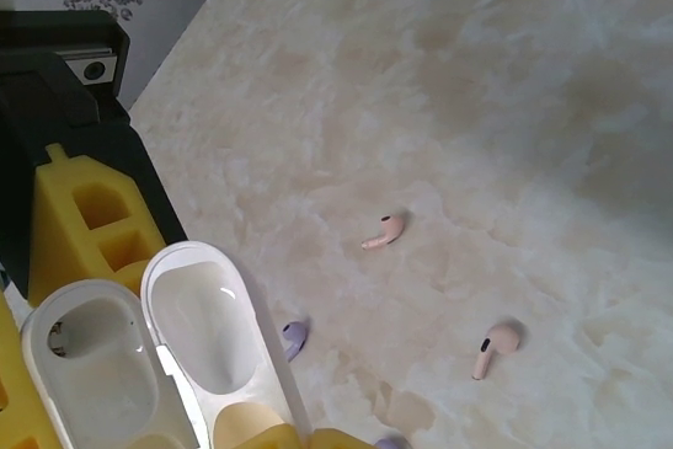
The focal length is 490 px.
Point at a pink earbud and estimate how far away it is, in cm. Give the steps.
Location: (394, 224)
Edge pixels: (373, 248), (399, 215)
Apparent size = √((399 − 373)² + (248 − 215)²) = 42 px
True size ≈ 2.8 cm
Distance = focal length × true size / apparent size = 490 × 2.8 / 42 = 32.7 cm
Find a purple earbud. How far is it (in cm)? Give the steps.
Location: (295, 331)
Edge pixels: (293, 321), (298, 353)
Apparent size = √((298 − 293)² + (353 − 321)²) = 32 px
True size ≈ 2.2 cm
Distance = focal length × true size / apparent size = 490 × 2.2 / 32 = 33.7 cm
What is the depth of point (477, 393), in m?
0.262
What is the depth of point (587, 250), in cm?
25.4
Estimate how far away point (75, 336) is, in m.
0.090
